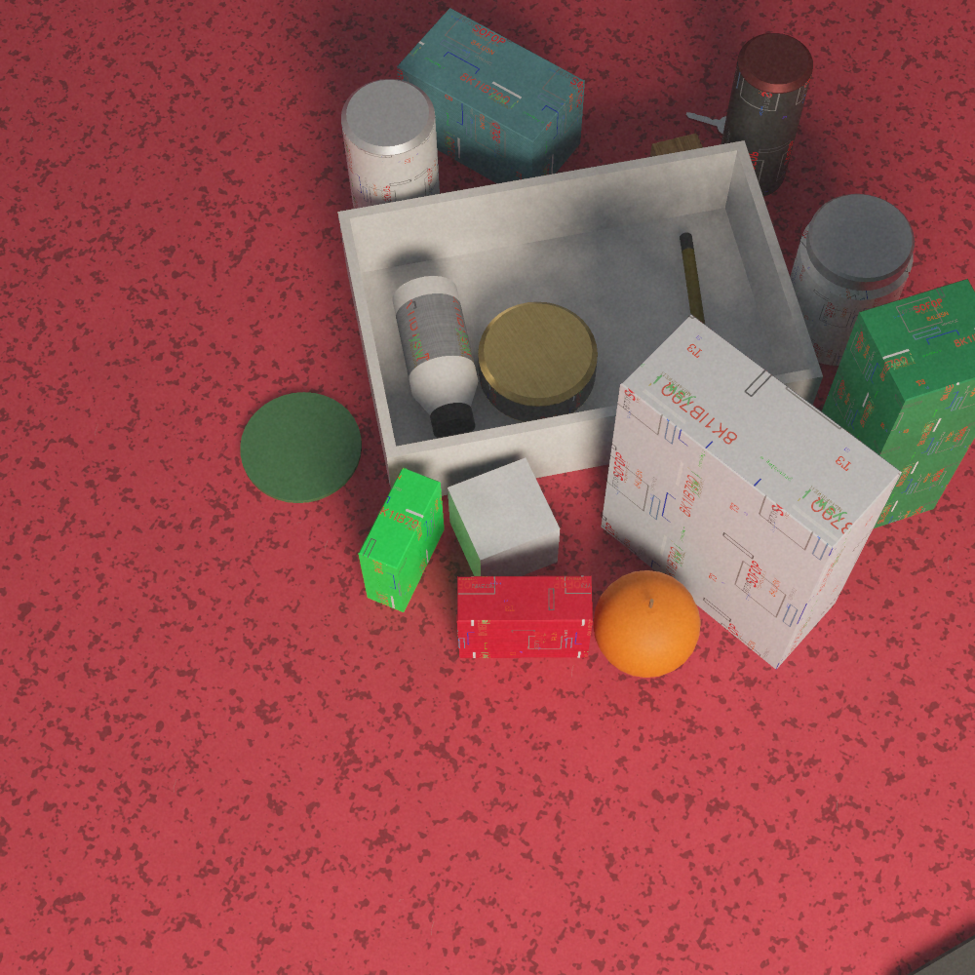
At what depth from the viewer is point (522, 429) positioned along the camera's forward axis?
1.097 m

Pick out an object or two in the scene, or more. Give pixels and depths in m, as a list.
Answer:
- bottle (437, 352): 1.150 m
- can (768, 103): 1.156 m

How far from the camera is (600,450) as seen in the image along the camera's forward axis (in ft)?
3.759

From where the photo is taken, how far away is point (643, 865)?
41.25 inches

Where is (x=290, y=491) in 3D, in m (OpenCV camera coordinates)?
(-0.139, 0.003, 1.157)

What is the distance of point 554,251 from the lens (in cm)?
124.1

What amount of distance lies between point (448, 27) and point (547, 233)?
172mm

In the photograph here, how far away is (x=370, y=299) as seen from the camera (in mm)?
1225

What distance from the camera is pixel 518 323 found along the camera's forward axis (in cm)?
117.4

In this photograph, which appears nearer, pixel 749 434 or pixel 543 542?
pixel 749 434

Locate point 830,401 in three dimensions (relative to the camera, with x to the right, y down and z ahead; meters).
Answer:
(0.225, -0.057, 1.077)

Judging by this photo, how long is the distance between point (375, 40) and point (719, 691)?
1.981 ft

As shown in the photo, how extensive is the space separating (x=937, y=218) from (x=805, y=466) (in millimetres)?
407

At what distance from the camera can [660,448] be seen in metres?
0.982

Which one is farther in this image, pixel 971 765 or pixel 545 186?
pixel 545 186

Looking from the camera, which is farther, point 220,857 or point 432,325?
point 432,325

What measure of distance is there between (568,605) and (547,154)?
0.376 m

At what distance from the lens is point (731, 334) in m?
1.209
